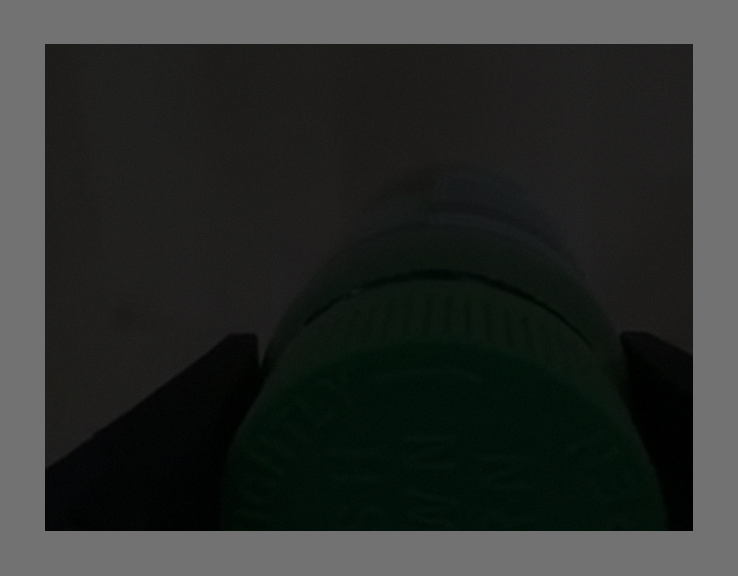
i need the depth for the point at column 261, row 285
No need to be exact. 0.31 meters
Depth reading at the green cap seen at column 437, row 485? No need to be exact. 0.08 meters
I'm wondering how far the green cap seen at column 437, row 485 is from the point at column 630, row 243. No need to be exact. 0.24 meters
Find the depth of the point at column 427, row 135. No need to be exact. 0.29 meters
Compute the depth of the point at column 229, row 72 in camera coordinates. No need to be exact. 0.28 meters
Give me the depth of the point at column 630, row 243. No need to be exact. 0.30 meters
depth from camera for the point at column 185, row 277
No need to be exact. 0.31 meters
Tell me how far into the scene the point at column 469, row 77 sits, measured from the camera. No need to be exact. 0.28 meters
